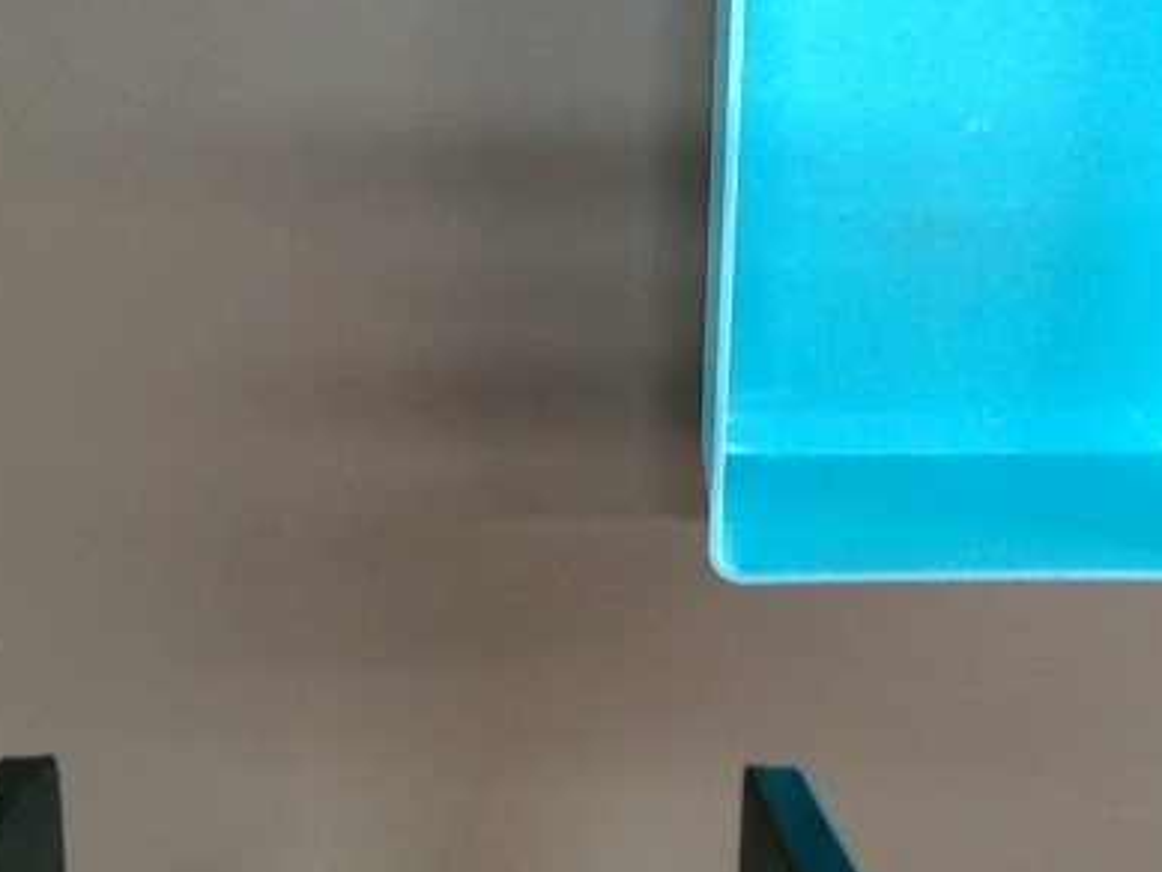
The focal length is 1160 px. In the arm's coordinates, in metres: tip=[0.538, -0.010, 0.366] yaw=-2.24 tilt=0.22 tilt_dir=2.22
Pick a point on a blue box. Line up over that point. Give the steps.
Blue box: at (1073, 79)
Going straight down, the gripper lands at: (499, 246)
Error right in the picture ≈ 0.238 m
Error up in the picture ≈ 0.072 m
Picture right, in the arm's axes = (cos(yaw), sin(yaw)) = (cos(-2.24), sin(-2.24)) = (-0.620, -0.784)
Picture up, in the arm's axes = (-sin(yaw), cos(yaw)) = (0.784, -0.620)
Move = error right × picture right + error up × picture up = 0.238 × (-0.620, -0.784) + 0.072 × (0.784, -0.620) = (-0.091, -0.231) m
Goal = tip + move = (0.538, -0.010) + (-0.091, -0.231) = (0.447, -0.241) m
Distance to move = √((-0.091)² + (-0.231)²) = 0.248 m
Lined up before the move (within 0.02 m)? 0.248 ≥ 0.02, so no
